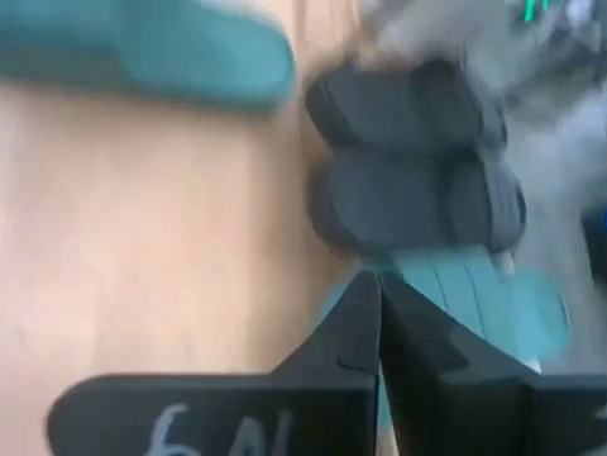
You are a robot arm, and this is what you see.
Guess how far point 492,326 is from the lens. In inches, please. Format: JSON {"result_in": 10.0}
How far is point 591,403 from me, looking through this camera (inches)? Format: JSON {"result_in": 1.3}
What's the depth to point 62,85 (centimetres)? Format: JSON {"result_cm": 26.8}
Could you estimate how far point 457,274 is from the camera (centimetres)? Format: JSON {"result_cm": 26.2}
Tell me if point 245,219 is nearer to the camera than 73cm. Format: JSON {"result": true}
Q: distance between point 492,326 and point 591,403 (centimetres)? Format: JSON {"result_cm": 24.7}
